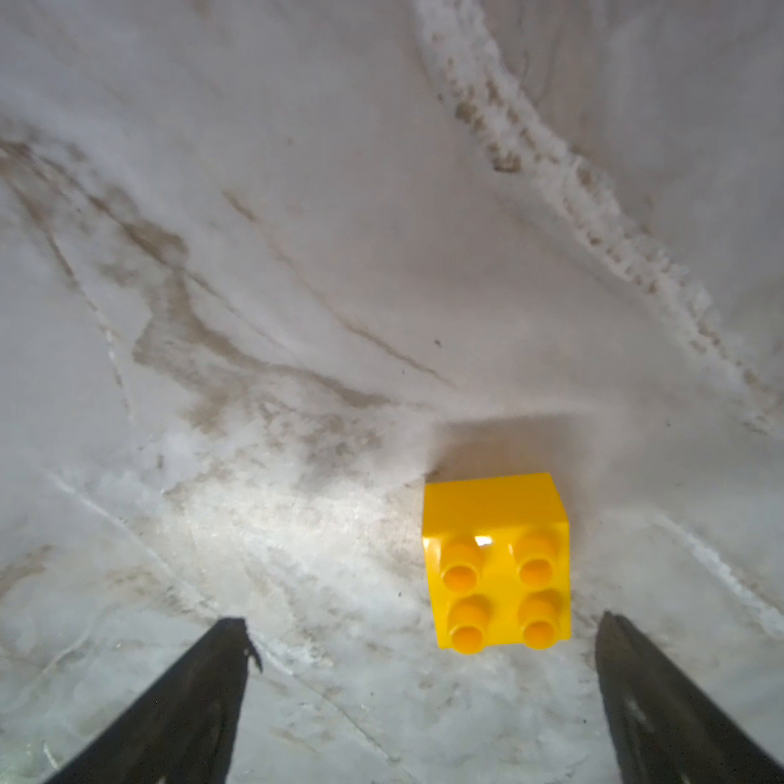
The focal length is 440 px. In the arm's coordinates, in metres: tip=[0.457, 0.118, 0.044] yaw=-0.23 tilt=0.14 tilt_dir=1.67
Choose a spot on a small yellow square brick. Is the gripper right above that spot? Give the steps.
Small yellow square brick: pixel (496, 563)
Where the gripper would land: (429, 612)
Offset right in the picture ~ 0.014 m
Offset up in the picture ~ 0.015 m
Picture right, in the arm's axes = (cos(yaw), sin(yaw)) = (cos(-0.23), sin(-0.23)) = (0.974, -0.228)
Picture up, in the arm's axes = (-sin(yaw), cos(yaw)) = (0.228, 0.974)
Move = offset right * picture right + offset up * picture up = 0.014 * (0.974, -0.228) + 0.015 * (0.228, 0.974) = (0.017, 0.011) m
Goal = tip + move = (0.457, 0.118) + (0.017, 0.011) = (0.474, 0.129) m
Distance to move = sqrt(0.017**2 + 0.011**2) = 0.02025 m
Lined up (within 0.02 m)? 0.02025 >= 0.02, so no
